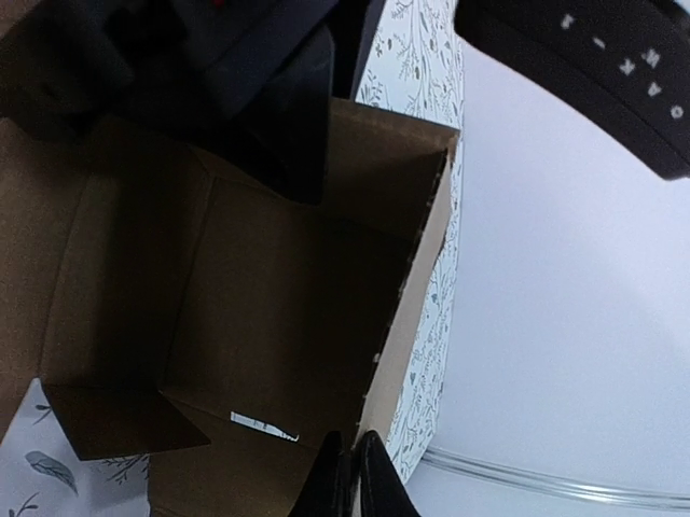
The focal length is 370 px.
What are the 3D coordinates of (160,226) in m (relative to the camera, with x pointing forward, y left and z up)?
(0.134, 0.075, 0.012)

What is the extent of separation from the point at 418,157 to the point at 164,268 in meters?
0.109

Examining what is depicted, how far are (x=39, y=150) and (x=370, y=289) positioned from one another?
129 millimetres

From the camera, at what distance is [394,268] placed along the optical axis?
14.4cm

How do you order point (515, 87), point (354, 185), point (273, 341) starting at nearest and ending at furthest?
point (354, 185), point (273, 341), point (515, 87)

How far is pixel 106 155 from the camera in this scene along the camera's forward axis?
4.12 inches

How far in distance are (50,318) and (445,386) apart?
0.707 m

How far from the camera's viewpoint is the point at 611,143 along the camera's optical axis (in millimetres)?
449

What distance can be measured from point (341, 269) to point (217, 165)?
2.66 inches

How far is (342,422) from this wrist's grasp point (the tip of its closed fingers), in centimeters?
4.8

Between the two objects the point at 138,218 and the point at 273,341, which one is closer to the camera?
the point at 138,218

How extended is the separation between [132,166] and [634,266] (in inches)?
25.59

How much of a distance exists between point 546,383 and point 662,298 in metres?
0.263

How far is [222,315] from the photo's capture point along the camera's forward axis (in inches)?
5.88

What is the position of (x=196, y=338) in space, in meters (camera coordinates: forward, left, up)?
(0.149, 0.066, -0.036)

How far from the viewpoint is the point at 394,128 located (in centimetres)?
8.8

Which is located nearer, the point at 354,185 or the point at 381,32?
the point at 354,185

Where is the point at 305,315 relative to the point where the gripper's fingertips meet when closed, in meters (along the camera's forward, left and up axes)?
(0.053, 0.018, 0.029)

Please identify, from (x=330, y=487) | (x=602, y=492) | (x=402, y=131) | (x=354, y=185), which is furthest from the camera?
(x=602, y=492)

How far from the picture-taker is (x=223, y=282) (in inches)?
5.94

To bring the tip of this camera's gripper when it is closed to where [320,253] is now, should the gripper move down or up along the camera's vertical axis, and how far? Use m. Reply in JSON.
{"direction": "up", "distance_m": 0.054}

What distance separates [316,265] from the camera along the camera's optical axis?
14.8 cm

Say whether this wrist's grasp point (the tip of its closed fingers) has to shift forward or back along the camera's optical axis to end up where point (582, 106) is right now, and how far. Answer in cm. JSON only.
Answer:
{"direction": "back", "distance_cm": 5.3}

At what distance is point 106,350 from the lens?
11.8 cm

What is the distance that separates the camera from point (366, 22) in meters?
0.075

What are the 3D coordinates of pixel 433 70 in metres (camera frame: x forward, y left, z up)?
(0.409, -0.108, 0.231)

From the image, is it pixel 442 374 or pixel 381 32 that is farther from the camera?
pixel 442 374
